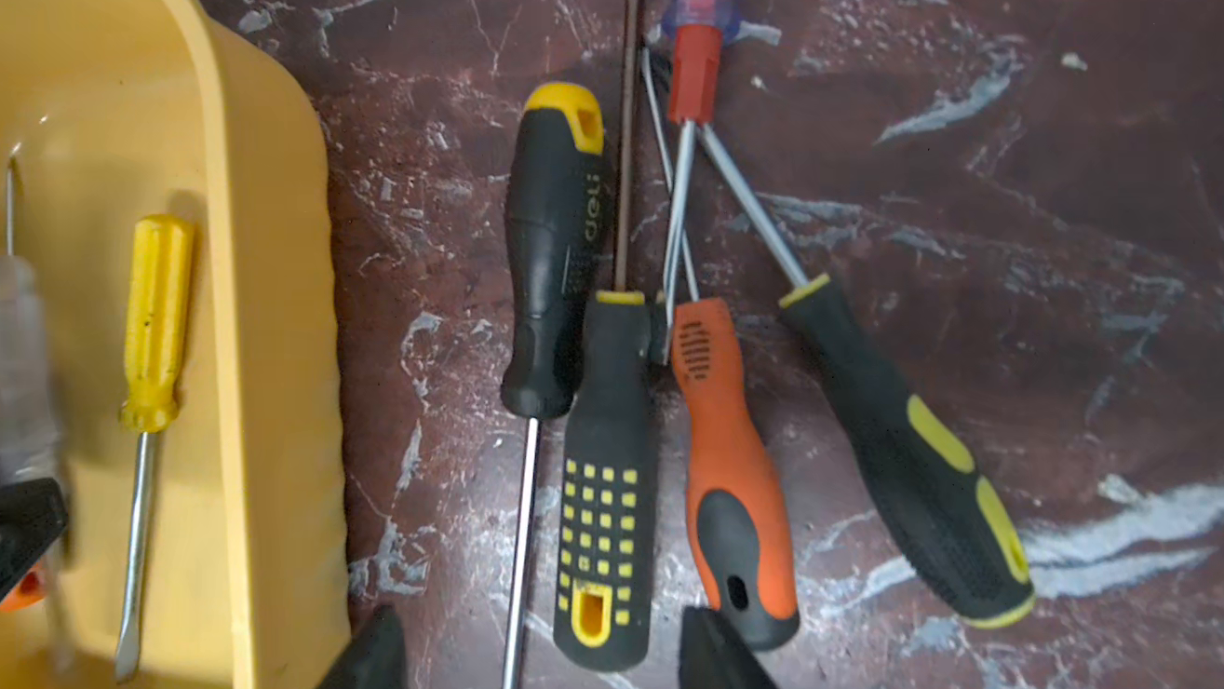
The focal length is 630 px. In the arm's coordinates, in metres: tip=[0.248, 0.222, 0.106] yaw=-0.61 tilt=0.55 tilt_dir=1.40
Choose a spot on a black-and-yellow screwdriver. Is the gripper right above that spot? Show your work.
Black-and-yellow screwdriver: at (611, 438)
Spot straight below the gripper: (609, 500)
Error right in the picture ≈ 0.001 m
Error up in the picture ≈ 0.015 m
Picture right, in the arm's axes = (cos(yaw), sin(yaw)) = (cos(-0.61), sin(-0.61)) = (0.820, -0.573)
Picture up, in the arm's axes = (-sin(yaw), cos(yaw)) = (0.573, 0.820)
Move = error right × picture right + error up × picture up = 0.001 × (0.820, -0.573) + 0.015 × (0.573, 0.820) = (0.009, 0.012) m
Goal = tip + move = (0.248, 0.222) + (0.009, 0.012) = (0.257, 0.234) m
Length of the move = √(0.009² + 0.012²) = 0.015 m
Lined up (within 0.02 m)? 0.015 < 0.02, so yes
